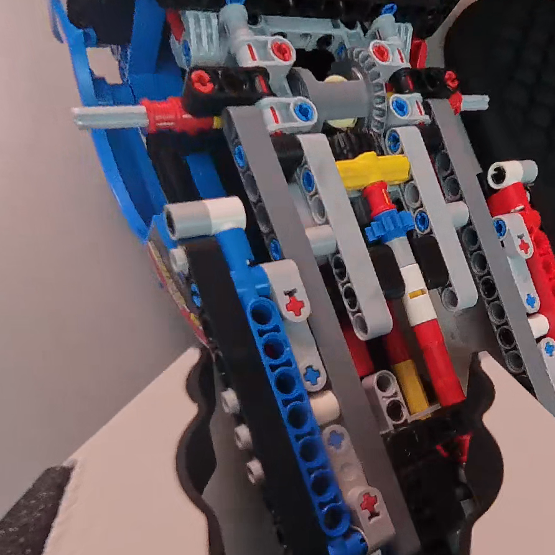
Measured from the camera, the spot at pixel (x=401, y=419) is thirteen centimetres away.
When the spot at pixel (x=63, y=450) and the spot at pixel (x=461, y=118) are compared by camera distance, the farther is the spot at pixel (x=461, y=118).
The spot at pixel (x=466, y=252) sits fifteen centimetres from the camera.
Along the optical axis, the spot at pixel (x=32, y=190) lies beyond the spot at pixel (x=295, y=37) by three centimetres.
